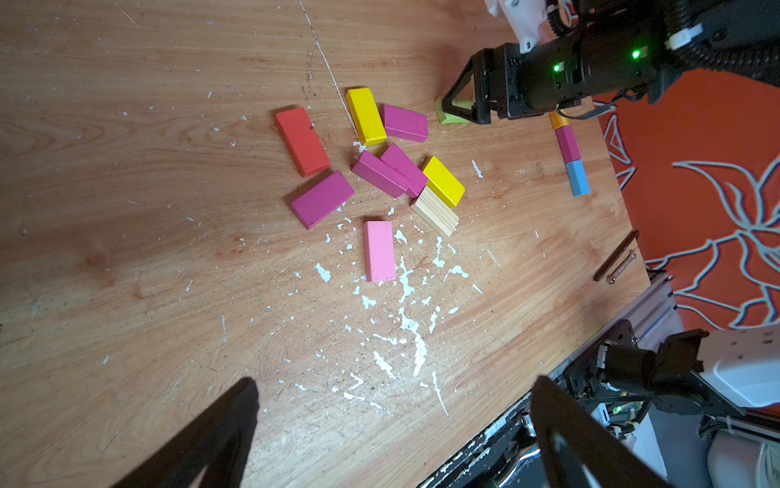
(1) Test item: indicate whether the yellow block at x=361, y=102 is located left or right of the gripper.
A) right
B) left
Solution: B)
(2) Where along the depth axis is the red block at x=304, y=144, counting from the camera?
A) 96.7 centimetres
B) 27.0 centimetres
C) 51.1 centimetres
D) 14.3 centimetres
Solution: B)
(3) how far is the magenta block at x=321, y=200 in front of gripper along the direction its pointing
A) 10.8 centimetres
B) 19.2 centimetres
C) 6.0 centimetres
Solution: B)
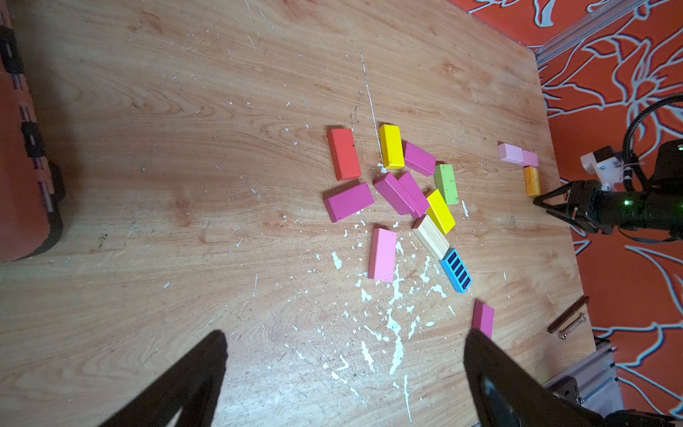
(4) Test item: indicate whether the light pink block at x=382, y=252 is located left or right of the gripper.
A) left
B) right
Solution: B)
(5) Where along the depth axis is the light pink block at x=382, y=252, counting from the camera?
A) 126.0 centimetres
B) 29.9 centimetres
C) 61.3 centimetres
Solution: B)
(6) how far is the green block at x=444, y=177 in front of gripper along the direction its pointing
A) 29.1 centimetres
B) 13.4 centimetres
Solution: A)
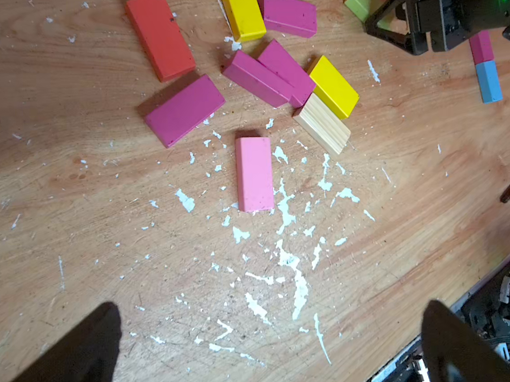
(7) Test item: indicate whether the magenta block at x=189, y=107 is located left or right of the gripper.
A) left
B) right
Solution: A)
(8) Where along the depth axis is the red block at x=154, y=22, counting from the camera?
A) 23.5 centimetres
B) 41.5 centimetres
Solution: A)
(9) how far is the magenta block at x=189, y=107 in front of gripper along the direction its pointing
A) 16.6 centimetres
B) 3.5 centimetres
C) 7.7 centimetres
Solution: A)
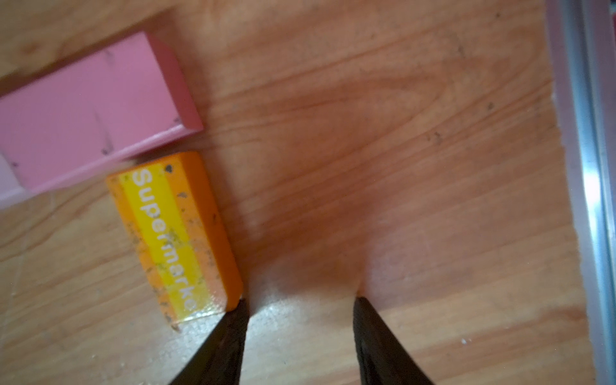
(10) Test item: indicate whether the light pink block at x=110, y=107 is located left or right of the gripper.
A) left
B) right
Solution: A)
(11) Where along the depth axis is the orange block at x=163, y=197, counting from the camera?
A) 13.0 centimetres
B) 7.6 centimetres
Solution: B)
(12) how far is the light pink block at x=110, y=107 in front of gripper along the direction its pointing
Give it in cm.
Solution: 1.1 centimetres
